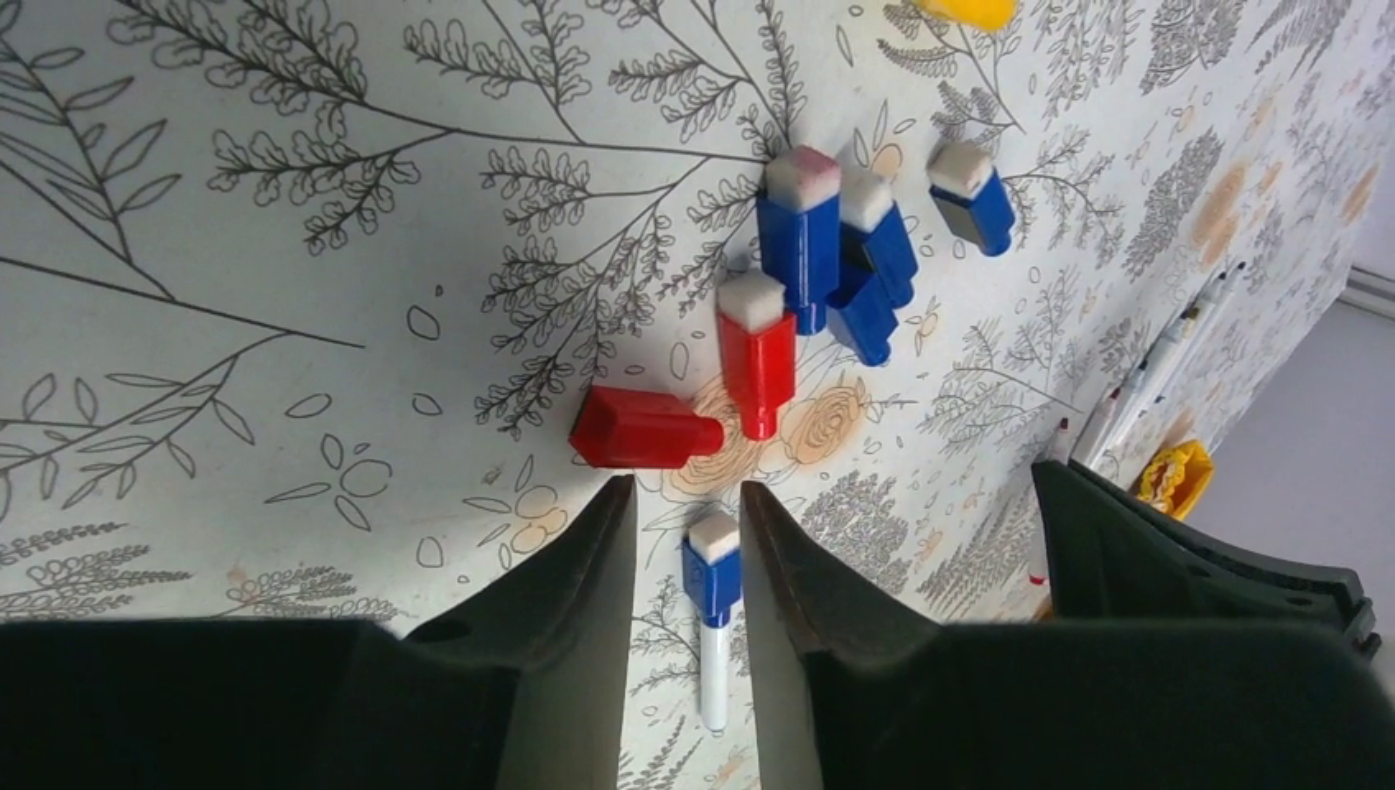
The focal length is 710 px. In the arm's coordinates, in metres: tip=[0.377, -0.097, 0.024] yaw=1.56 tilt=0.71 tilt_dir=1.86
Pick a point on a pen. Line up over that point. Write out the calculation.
Pen: pixel (714, 539)
Spot straight below the gripper: (675, 477)
Error right in the image ≈ 0.014 m
Error up in the image ≈ -0.033 m
Image right, in the arm's axes = (cos(yaw), sin(yaw)) = (cos(1.56), sin(1.56)) = (0.011, 1.000)
Image up, in the arm's axes = (-sin(yaw), cos(yaw)) = (-1.000, 0.011)
Move = error right × image right + error up × image up = 0.014 × (0.011, 1.000) + (-0.033) × (-1.000, 0.011) = (0.033, 0.014) m
Goal = tip + move = (0.377, -0.097) + (0.033, 0.014) = (0.410, -0.083) m
Length of the move = √(0.033² + 0.014²) = 0.036 m
Already lined up (within 0.02 m)? 0.036 ≥ 0.02, so no
